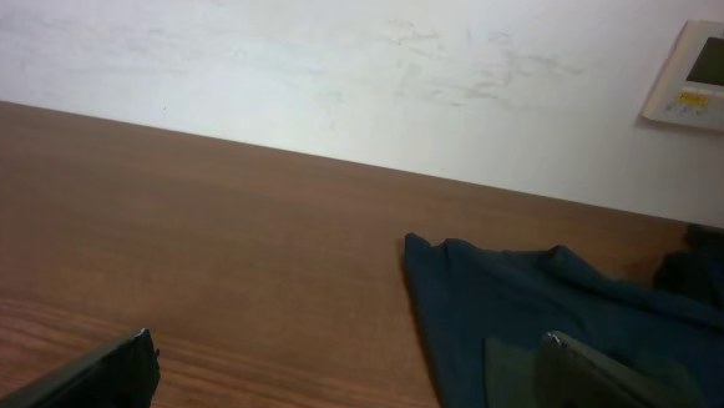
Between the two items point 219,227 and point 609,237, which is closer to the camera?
point 219,227

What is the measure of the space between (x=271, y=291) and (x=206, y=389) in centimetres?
10.8

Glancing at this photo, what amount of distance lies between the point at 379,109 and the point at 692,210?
1.643 ft

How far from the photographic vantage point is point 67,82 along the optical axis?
2.043 feet

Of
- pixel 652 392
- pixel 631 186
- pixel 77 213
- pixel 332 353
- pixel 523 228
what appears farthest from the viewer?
pixel 631 186

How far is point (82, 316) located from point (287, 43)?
424 millimetres

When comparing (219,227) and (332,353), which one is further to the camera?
(219,227)

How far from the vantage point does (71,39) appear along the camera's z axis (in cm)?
58.8

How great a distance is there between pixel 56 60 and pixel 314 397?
2.162 feet

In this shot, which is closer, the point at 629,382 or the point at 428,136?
the point at 629,382

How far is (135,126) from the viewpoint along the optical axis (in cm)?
63.9

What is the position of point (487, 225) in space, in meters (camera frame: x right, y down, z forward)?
(0.163, 0.027, 0.533)

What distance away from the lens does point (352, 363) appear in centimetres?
30.6

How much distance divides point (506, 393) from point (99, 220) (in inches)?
16.53

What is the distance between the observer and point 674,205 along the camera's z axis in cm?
63.0

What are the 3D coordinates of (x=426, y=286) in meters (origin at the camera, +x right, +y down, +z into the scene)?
(0.061, 0.078, 0.388)

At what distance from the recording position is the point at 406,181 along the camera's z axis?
615 millimetres

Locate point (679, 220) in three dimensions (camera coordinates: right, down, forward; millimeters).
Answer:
(491, 25, 641)

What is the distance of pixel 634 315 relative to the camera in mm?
382

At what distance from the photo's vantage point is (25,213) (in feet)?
1.32

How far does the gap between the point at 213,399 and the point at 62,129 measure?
1.773ft

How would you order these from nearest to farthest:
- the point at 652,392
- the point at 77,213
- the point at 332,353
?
the point at 652,392 < the point at 332,353 < the point at 77,213

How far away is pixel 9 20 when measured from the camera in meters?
0.58
